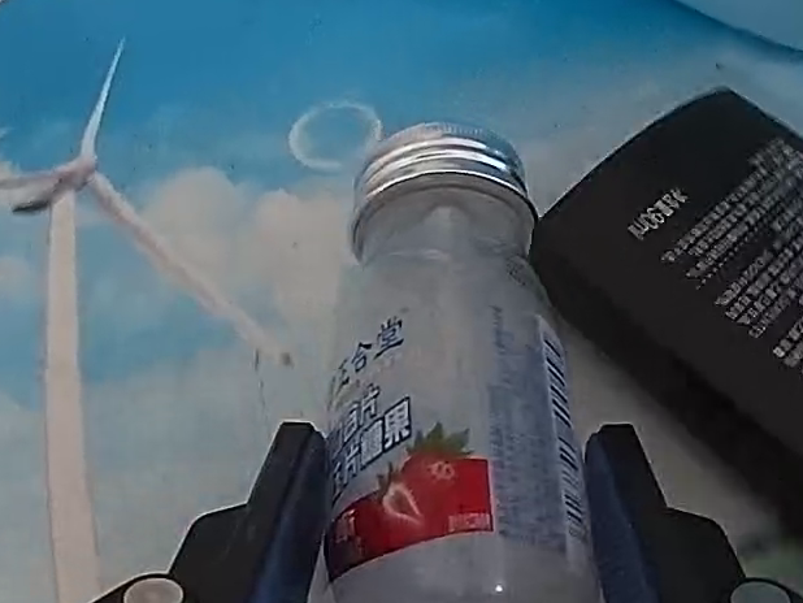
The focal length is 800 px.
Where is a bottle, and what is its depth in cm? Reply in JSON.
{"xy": [447, 399], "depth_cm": 10.2}
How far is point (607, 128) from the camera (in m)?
0.175
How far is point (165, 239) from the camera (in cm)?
15.6
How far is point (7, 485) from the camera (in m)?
0.122
